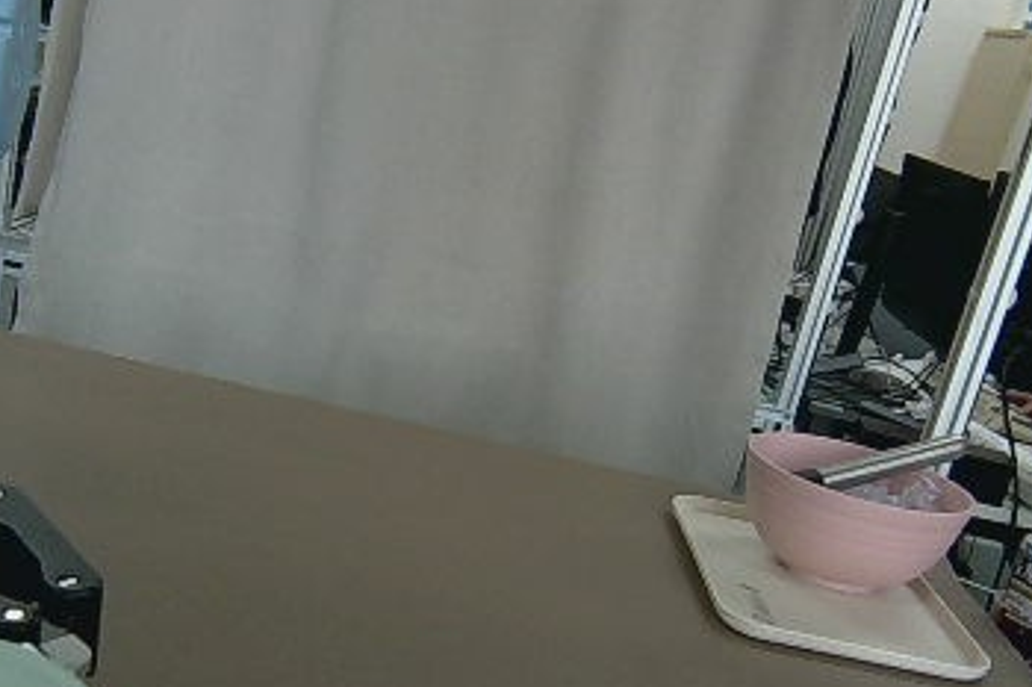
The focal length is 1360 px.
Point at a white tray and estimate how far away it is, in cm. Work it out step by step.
Position in the image: (906, 629)
Opposite edges: (691, 549), (987, 668)
Span in pixels = sqrt((987 - 691)**2 + (668 - 549)**2) = 319 px
Real span ~ 25.6 cm
Depth = focal length * real span / span in pixels = 1360 * 25.6 / 319 = 109.1 cm
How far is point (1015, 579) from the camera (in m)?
1.201
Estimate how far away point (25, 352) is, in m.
1.314
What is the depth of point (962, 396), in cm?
133.4
